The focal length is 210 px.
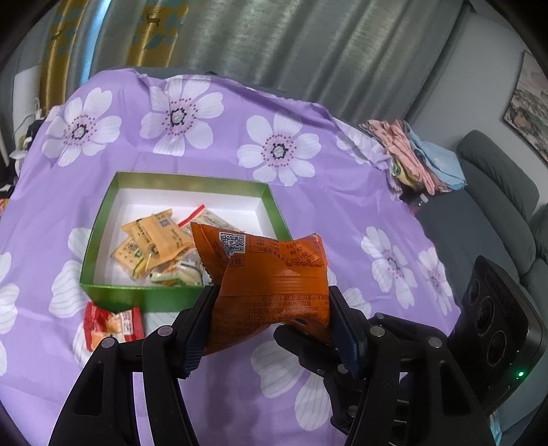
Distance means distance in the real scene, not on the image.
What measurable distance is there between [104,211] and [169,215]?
98 millimetres

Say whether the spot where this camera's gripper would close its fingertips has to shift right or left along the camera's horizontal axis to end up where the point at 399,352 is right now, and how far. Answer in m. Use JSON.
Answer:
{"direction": "right", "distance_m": 0.047}

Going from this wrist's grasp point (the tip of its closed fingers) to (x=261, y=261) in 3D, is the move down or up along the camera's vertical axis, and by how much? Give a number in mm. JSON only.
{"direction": "up", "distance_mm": 22}

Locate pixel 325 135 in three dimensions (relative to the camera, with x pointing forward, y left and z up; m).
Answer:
(0.578, -0.161, 0.300)

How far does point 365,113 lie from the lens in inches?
40.55

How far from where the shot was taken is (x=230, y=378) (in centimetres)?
19.9

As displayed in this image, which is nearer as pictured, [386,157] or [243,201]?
[243,201]

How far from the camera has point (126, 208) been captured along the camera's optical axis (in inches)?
11.82

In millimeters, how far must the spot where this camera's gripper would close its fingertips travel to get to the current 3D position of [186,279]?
145

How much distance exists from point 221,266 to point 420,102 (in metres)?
1.639

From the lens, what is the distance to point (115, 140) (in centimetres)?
40.0

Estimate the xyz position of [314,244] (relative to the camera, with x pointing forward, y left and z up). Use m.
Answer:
(0.113, -0.023, -0.006)

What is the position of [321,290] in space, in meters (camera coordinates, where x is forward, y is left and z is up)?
(0.098, -0.024, -0.027)

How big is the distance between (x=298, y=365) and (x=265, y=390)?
56mm

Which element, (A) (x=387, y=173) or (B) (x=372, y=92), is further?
(B) (x=372, y=92)

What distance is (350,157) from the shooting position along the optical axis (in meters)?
0.599

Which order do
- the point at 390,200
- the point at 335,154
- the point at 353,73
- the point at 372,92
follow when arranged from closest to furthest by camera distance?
the point at 335,154
the point at 390,200
the point at 353,73
the point at 372,92

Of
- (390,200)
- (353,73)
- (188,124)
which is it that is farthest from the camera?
(353,73)

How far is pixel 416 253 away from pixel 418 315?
30.3 centimetres

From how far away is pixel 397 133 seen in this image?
641 mm

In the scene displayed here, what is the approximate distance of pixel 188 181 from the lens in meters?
0.318

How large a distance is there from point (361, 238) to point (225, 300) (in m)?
0.465

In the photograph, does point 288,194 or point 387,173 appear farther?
point 387,173

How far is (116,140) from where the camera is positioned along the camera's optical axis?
1.315 feet

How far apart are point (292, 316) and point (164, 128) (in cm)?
53.8

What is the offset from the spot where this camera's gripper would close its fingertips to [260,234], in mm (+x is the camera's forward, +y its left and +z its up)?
(251, 21, 35)

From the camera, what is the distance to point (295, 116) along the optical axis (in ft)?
1.754
